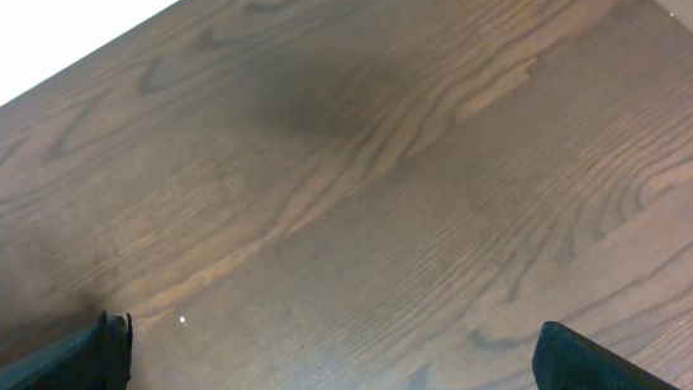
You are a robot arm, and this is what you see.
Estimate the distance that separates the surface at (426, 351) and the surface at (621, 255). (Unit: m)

approximately 0.214 metres

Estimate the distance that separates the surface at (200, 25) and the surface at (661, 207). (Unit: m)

approximately 0.561 metres

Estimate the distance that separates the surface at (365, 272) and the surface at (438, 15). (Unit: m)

approximately 0.321 metres

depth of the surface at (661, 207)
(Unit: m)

approximately 0.421 metres

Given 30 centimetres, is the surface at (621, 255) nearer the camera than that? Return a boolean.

false

